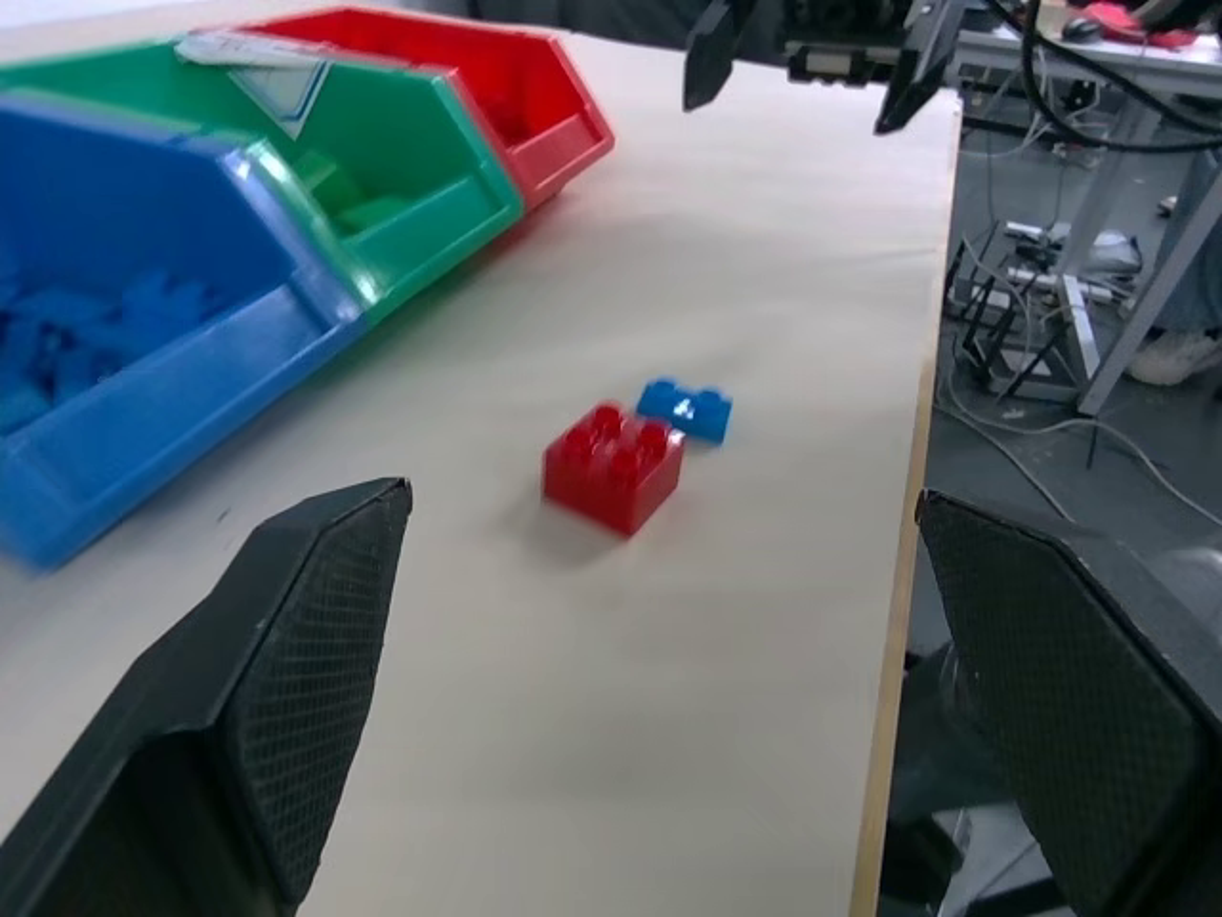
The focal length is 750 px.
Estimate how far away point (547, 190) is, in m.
0.361
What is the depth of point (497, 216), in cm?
32.2
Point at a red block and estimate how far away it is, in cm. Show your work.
Pixel: (613, 467)
Edge pixels: (559, 438), (670, 492)
Span in pixels = sqrt((670 - 559)^2 + (492 - 438)^2) = 123 px
True span: about 3.8 cm
Distance from the camera = focal length * true span / span in pixels = 750 * 3.8 / 123 = 23.2 cm
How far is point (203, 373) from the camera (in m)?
0.205
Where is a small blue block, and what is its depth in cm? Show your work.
Pixel: (694, 411)
Edge pixels: (644, 393), (726, 420)
Span in pixels = sqrt((726 - 644)^2 + (420 - 393)^2) = 86 px
True span: about 2.9 cm
Distance from the camera = focal length * true span / span in pixels = 750 * 2.9 / 86 = 25.3 cm
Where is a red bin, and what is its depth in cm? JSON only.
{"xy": [527, 100], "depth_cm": 43.0}
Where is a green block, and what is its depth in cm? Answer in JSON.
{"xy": [396, 186], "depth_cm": 35.4}
